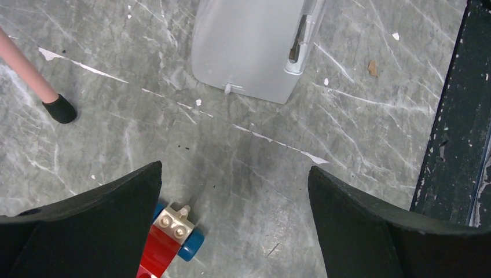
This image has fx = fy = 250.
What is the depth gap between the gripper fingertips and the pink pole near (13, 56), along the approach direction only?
87 mm from the fingertips.
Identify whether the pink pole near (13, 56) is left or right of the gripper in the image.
It's left for the pink pole near (13, 56).
